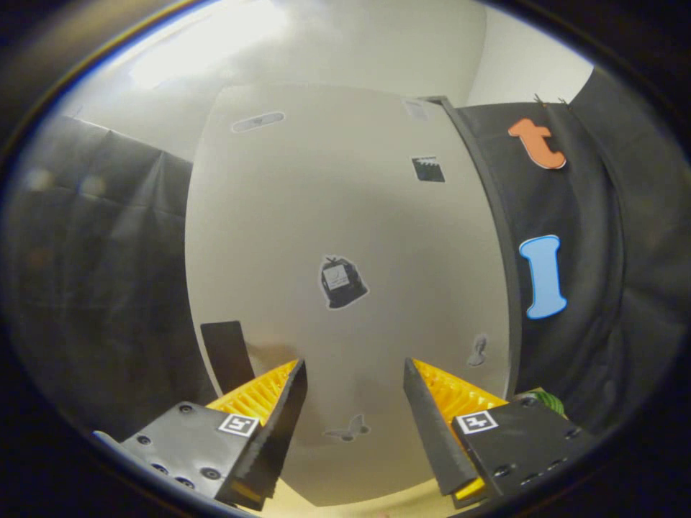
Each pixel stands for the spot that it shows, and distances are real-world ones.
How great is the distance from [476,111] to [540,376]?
119.7 centimetres

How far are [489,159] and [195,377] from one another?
55.64 inches

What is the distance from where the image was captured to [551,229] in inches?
21.09

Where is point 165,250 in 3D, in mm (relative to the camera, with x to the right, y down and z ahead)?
(-644, -45, 663)

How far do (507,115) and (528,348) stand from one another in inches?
39.57

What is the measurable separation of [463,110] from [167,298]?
4.543 ft

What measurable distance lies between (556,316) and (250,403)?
0.866 metres

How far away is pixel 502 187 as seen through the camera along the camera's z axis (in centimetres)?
63.0

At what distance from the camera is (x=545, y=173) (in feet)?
1.712

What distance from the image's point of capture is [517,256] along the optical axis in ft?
2.008

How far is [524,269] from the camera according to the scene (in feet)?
1.963

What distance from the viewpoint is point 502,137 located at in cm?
60.2

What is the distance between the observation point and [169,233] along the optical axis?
26.89 inches

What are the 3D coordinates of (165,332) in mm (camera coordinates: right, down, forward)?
(-626, 276, 598)

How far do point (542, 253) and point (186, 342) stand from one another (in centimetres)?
127.3

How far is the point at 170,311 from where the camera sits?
63.9cm

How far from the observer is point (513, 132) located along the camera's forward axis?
1.872ft

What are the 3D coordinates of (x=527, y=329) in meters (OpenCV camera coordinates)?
(0.608, 0.267, 0.580)
